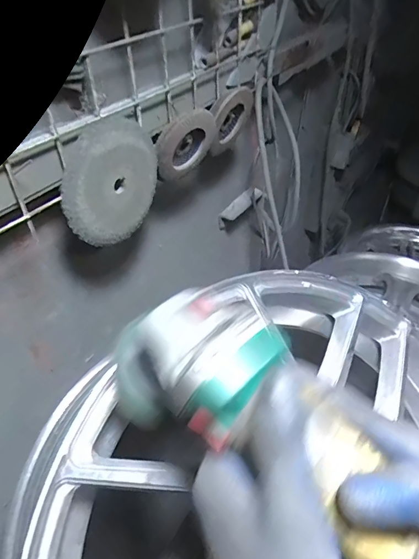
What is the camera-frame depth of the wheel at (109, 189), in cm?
41.8
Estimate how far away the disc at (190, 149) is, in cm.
48.7
